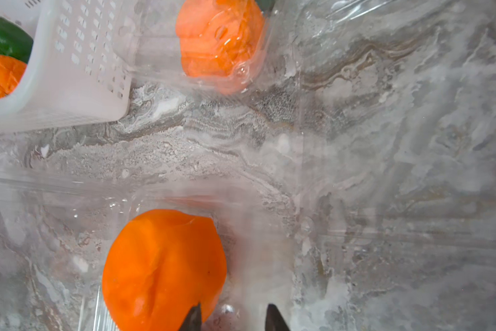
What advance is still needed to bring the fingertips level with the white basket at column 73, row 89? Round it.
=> 5 inches
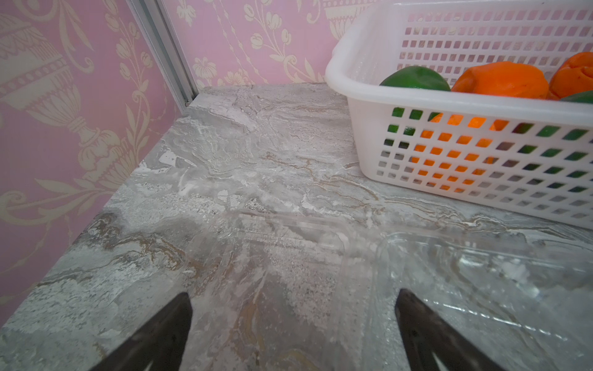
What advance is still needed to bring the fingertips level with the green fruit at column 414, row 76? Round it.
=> 6 inches
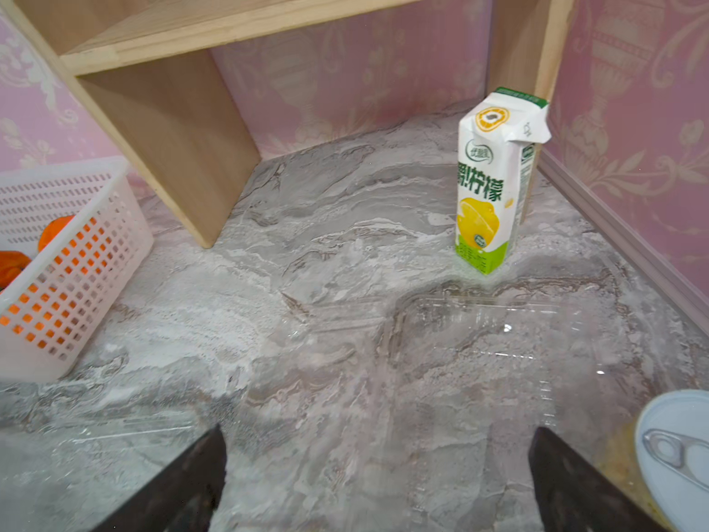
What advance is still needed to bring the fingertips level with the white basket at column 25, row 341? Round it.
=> 6 inches
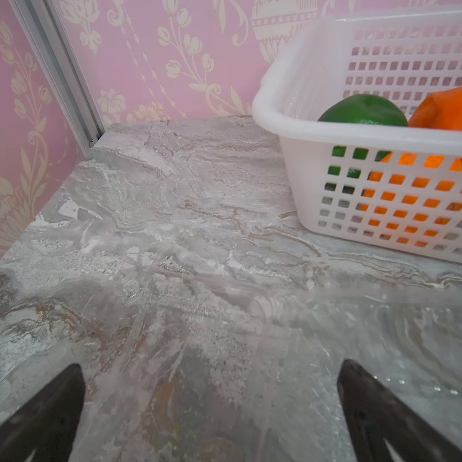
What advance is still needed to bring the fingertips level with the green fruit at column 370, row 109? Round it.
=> 6 inches
